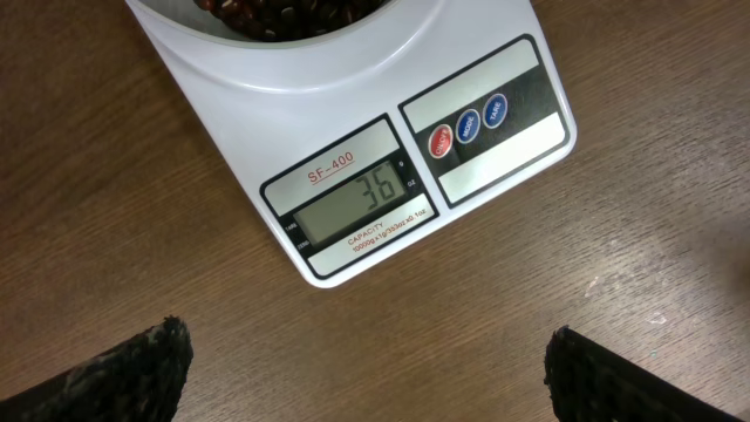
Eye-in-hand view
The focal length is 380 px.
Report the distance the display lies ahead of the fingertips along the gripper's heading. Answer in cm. 9.5cm
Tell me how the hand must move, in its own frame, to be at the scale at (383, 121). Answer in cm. 0.4cm to the right / 3.3cm up / 10.2cm forward
